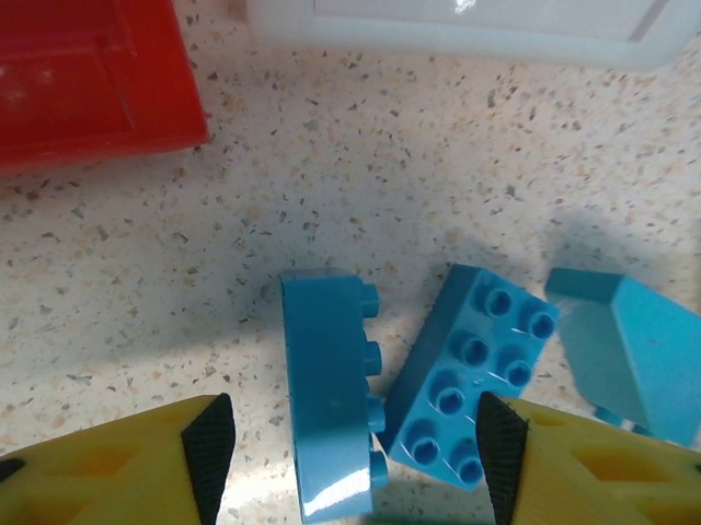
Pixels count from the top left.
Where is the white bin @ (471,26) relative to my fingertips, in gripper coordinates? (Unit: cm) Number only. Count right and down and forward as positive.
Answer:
[3, -8, 6]
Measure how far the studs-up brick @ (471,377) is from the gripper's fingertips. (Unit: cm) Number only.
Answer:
5
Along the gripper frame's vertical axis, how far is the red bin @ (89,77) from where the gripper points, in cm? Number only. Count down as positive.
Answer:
-7
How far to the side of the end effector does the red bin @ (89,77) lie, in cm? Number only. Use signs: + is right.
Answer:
-5
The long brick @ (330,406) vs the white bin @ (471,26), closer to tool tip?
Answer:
long brick
